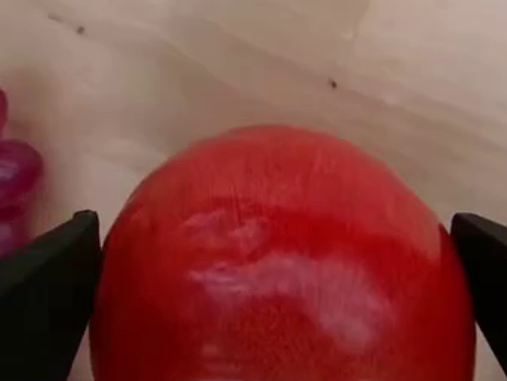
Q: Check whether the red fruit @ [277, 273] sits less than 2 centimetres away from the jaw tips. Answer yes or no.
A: no
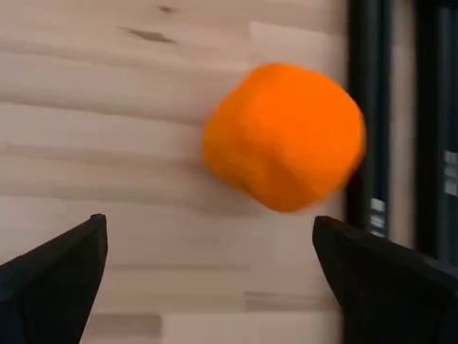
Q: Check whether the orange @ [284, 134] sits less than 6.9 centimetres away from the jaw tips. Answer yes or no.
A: yes
